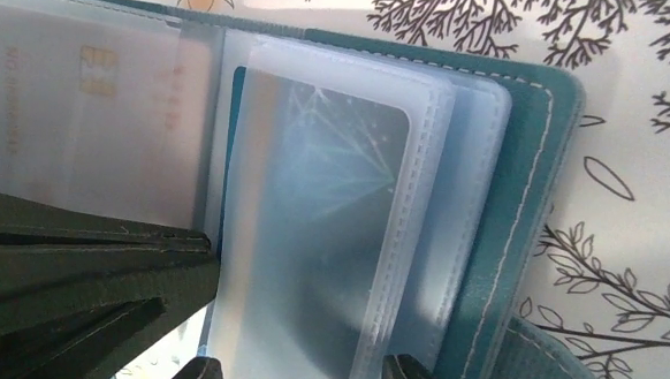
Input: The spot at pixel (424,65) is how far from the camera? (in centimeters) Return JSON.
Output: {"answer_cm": 9.3}
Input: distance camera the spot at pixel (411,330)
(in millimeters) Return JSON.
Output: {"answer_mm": 92}
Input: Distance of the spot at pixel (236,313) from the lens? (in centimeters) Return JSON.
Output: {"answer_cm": 12.1}
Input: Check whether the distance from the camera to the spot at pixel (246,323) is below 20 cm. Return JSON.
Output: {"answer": true}
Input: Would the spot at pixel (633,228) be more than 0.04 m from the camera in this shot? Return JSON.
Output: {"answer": true}
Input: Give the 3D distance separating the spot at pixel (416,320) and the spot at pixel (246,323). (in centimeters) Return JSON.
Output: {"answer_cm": 4.6}
